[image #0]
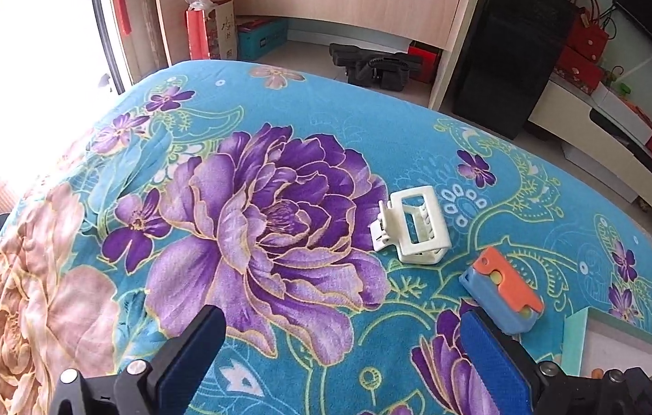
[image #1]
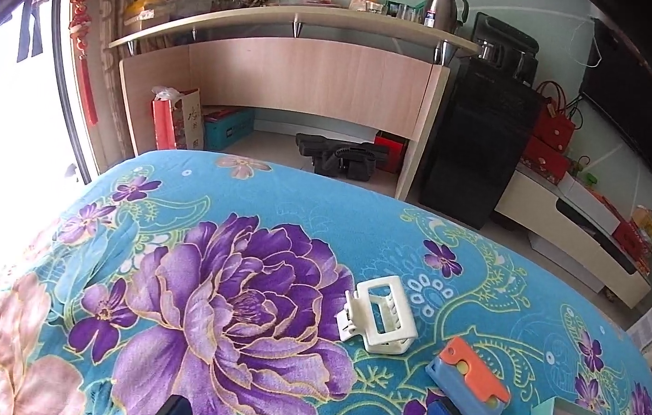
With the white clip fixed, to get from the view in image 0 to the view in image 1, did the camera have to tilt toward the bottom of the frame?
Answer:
No
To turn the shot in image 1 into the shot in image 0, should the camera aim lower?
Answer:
Yes
